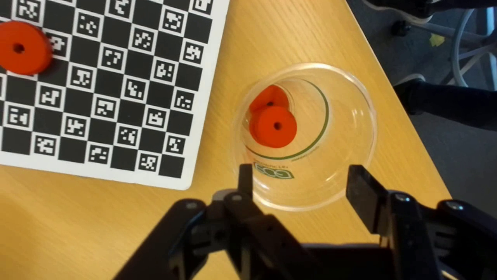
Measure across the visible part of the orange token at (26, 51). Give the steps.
True size ~ 3.6 cm
Opposite edges: (26, 23), (26, 74)
Size in the image = 74 - 23 = 51 px
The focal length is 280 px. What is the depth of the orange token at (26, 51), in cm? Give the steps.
Depth = focal length * true size / size in the image = 280 * 3.6 / 51 = 19.8 cm
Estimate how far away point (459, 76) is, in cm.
130.3
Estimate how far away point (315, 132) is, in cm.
29.2
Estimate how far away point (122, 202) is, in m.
0.277
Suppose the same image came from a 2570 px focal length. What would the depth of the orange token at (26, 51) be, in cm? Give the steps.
Depth = focal length * true size / size in the image = 2570 * 3.6 / 51 = 181.4 cm
